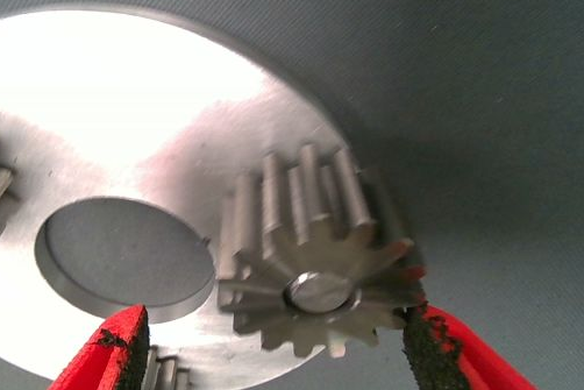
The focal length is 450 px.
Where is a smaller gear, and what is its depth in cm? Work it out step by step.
Position in the image: (320, 268)
Edge pixels: (222, 248), (417, 254)
Span in pixels = √((417 - 222)² + (254 - 248)²) = 195 px
True span ≈ 3.7 cm
Distance = focal length · true span / span in pixels = 450 · 3.7 / 195 = 8.5 cm
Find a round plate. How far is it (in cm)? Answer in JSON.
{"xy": [121, 103], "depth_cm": 9.4}
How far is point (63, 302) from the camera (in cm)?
13.2
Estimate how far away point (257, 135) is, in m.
0.10
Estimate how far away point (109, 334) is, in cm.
7.8
